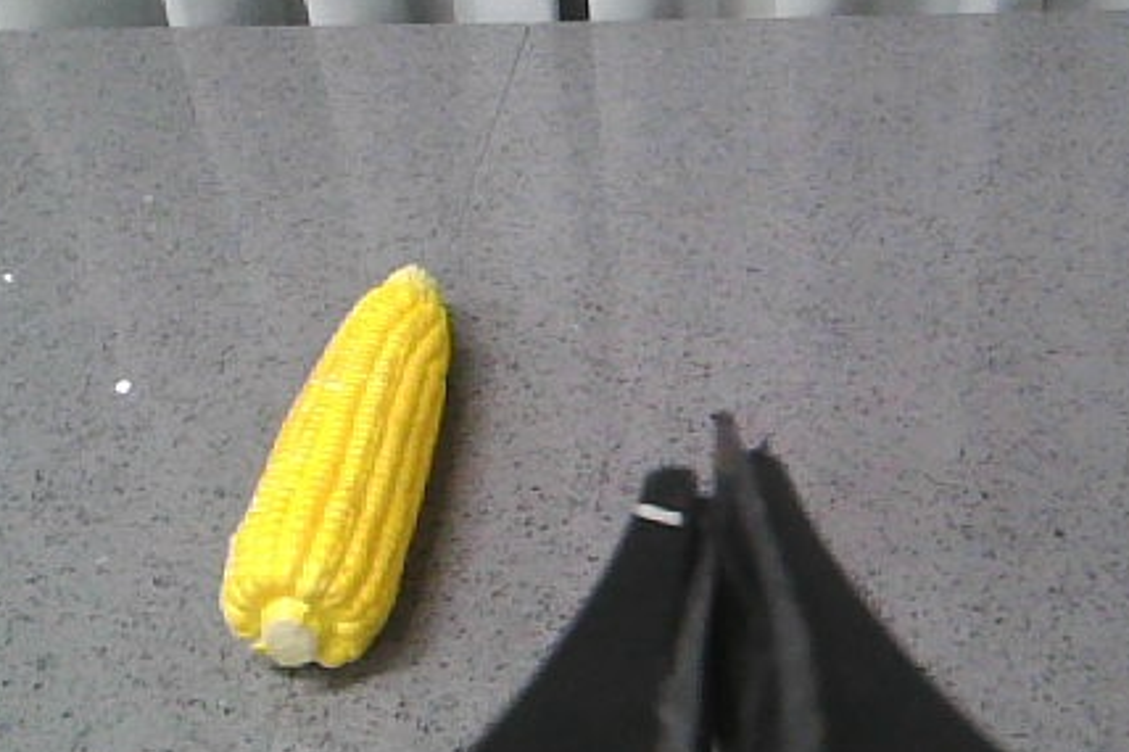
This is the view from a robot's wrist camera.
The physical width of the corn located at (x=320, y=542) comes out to 5 cm.
